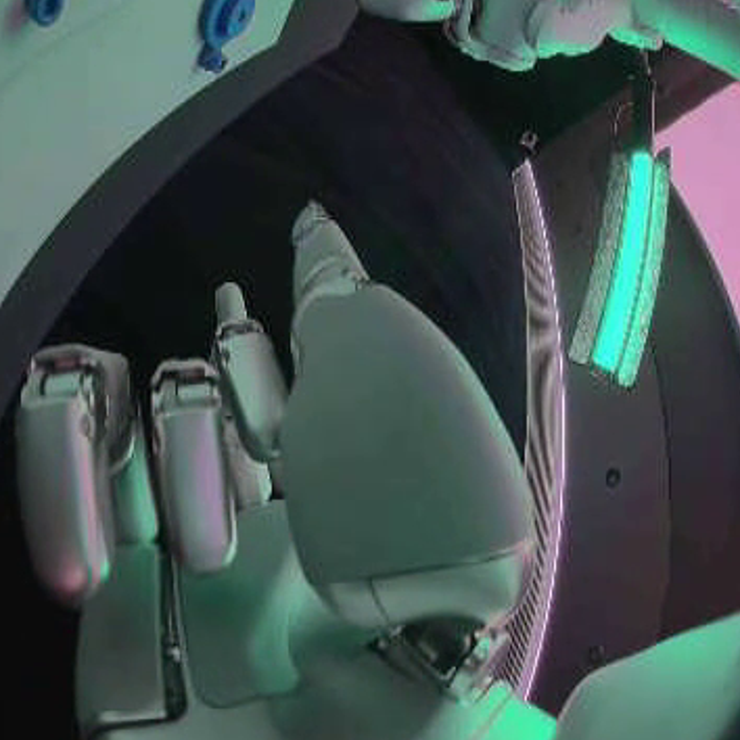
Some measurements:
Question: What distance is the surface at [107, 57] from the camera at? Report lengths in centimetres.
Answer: about 7 centimetres

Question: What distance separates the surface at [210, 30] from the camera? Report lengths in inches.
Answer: about 5 inches

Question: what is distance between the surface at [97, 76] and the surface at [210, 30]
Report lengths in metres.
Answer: about 0.10 metres

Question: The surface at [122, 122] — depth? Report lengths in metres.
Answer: about 0.12 metres

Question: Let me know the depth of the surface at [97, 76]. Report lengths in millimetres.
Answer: about 72 millimetres

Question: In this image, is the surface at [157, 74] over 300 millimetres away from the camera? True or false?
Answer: false

